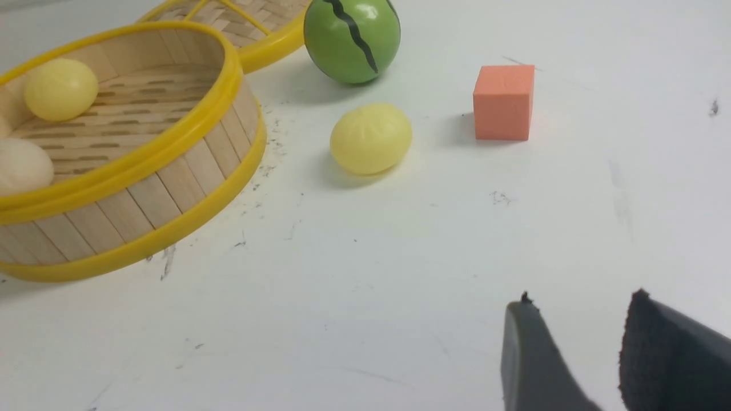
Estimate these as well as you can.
Question: What is the true 3D distance from the spot at (372, 325) to the spot at (549, 341)?
[A] 22.4 in [B] 12.0 in [C] 6.5 in
Answer: C

Question: What is the true 3D distance from the spot at (96, 60) to the spot at (517, 320)?
[A] 11.5 in [B] 7.6 in [C] 26.0 in [D] 17.3 in
Answer: D

Question: What is the true 3D distance from the spot at (17, 110) to the spot at (349, 68)?
[A] 5.1 in [B] 10.5 in [C] 7.3 in
Answer: B

Question: Which is the more distant of the spot at (372, 325) and the spot at (349, 68)?
[A] the spot at (372, 325) [B] the spot at (349, 68)
Answer: B

Question: Quick sanity check: the spot at (690, 207) more than 20 in out from the camera?
[A] Yes [B] No
Answer: B

